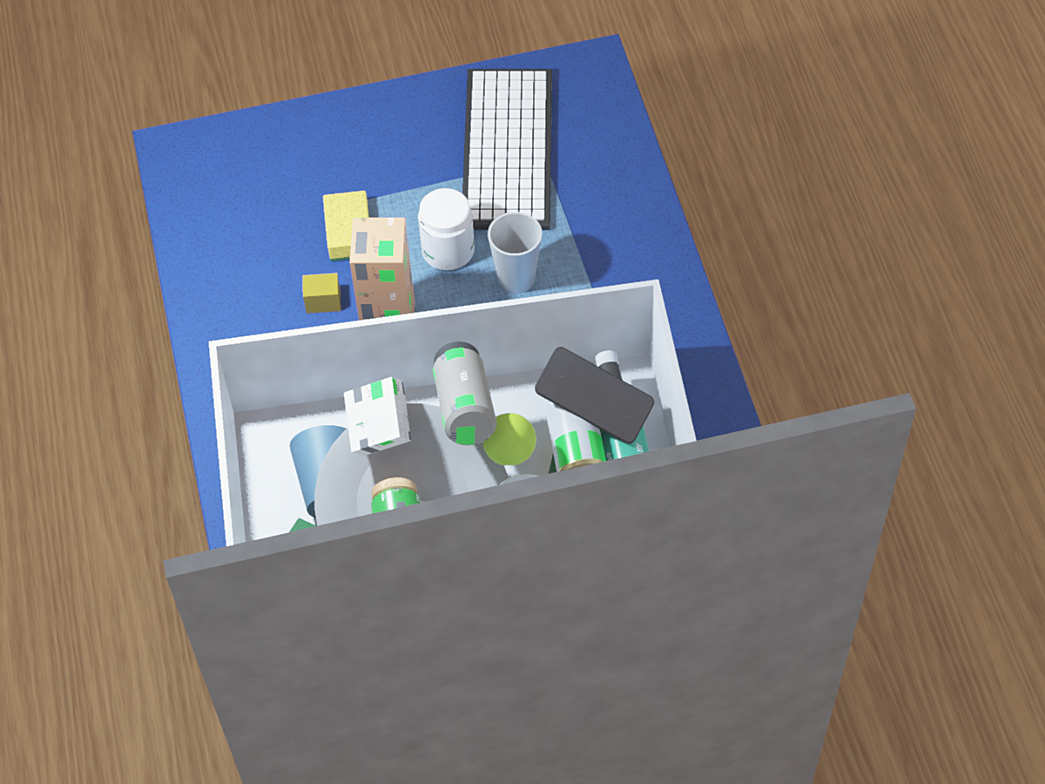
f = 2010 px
What distance is the jar located at (446,229) from the camera at? Reply in plain English. 282 cm, roughly.
What distance is the box located at (377,416) from the camera at? Reply in plain English. 258 cm, roughly.
What distance is the phone located at (594,395) from the camera at? Reply in plain English. 265 cm, roughly.
What distance is the keyboard located at (508,144) from the camera at? Reply in plain English. 301 cm, roughly.
What distance is the surface at (330,226) from the camera at? Reply in plain English. 290 cm, roughly.
What distance is the surface at (602,458) from the camera at? Reply in plain English. 263 cm, roughly.
